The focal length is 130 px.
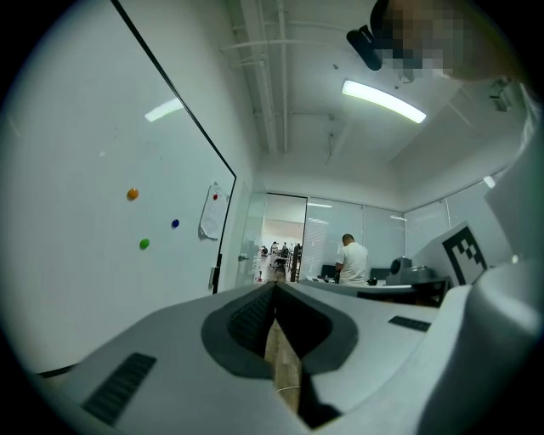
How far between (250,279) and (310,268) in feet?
3.84

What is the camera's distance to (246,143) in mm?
1940

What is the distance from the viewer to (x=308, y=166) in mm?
2790

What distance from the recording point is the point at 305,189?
2.70 m

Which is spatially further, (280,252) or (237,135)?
(280,252)

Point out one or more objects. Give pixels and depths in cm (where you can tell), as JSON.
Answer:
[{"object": "orange magnet", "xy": [133, 194]}, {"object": "person", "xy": [350, 258], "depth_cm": 155.9}]

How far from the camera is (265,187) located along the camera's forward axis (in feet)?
9.08

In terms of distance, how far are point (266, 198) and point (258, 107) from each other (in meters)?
1.80

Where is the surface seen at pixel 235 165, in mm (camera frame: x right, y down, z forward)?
(-517, -754, 1713)

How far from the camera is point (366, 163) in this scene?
8.800 feet

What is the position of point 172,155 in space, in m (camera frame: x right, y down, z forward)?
(-0.356, -0.225, 0.361)

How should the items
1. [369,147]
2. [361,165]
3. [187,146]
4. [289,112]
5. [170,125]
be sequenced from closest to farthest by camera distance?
1. [170,125]
2. [187,146]
3. [289,112]
4. [369,147]
5. [361,165]

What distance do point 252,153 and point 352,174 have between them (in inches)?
91.74

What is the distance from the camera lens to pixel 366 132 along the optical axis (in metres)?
1.97

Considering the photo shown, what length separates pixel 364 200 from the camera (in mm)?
2534

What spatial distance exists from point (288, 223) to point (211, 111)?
91.45 inches

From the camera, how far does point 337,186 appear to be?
2.65 m

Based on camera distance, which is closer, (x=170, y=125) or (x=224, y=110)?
(x=170, y=125)
